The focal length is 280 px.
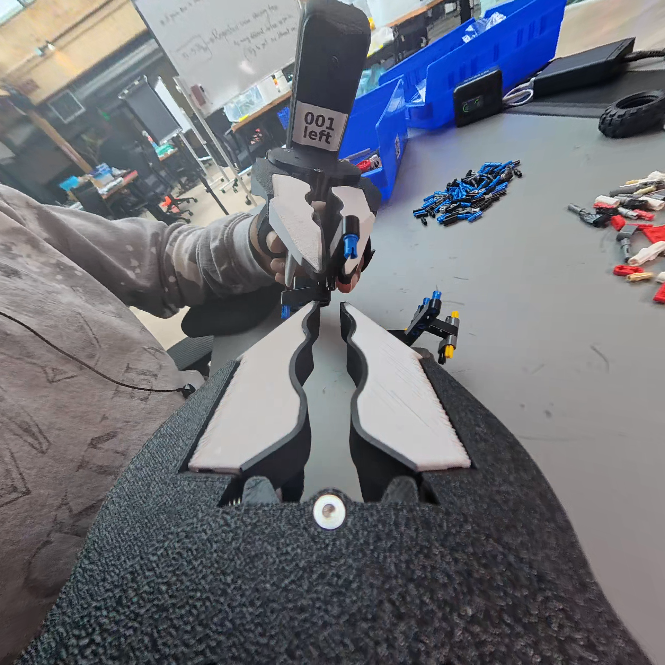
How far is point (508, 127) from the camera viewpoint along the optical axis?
438mm

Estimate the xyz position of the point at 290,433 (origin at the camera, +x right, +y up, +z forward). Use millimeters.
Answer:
(-10, -25, 70)

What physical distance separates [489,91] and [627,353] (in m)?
0.52

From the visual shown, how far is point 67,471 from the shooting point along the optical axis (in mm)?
189

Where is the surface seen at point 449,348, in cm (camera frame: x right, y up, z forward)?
(7.5, -1.0, 17.8)

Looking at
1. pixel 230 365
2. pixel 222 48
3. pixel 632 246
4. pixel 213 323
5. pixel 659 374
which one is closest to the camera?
pixel 230 365

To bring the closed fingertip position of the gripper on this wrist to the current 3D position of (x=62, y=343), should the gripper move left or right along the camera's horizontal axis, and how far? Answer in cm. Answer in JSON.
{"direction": "left", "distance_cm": 21.7}

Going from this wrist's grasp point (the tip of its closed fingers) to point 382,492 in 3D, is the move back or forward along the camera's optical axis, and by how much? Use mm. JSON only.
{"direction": "forward", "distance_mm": 26}

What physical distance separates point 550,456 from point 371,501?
107mm

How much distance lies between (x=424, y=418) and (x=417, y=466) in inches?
0.58

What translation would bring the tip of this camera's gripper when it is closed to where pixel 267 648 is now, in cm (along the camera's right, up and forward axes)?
(-0.9, -5.7, -11.5)

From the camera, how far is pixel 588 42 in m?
2.33

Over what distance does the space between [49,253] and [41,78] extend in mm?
6985

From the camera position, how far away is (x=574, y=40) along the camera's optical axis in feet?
8.28

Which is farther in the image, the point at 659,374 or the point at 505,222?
the point at 505,222

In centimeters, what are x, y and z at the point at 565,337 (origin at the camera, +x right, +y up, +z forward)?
(16.3, -0.4, 19.6)

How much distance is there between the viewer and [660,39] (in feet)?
6.03

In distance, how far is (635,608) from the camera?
0.11m

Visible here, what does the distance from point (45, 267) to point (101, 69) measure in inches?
264.40

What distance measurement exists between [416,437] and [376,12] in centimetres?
499.9

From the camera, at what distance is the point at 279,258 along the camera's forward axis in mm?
235

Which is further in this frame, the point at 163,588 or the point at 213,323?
the point at 213,323

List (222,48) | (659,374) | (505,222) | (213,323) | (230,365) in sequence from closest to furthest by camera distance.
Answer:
(230,365) → (659,374) → (505,222) → (213,323) → (222,48)

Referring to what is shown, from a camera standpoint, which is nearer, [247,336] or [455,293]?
[455,293]

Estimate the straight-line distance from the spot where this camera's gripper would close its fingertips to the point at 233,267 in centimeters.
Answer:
24.4

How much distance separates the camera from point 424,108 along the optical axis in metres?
0.53

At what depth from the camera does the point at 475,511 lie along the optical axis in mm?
56
